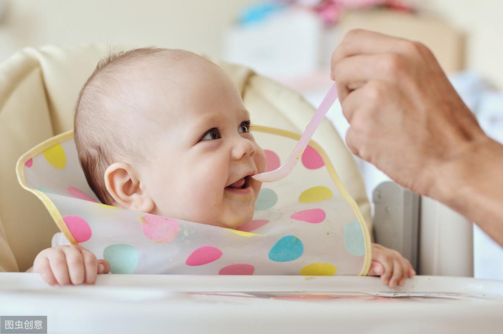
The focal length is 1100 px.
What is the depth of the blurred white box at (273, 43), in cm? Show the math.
Edge pixels: (224, 42), (322, 42)
Physical span ≈ 26.5 cm
Apparent span = 322 - 224 = 98 px
Distance from the camera = focal length × physical span / apparent span = 1100 × 26.5 / 98 = 297.4 cm
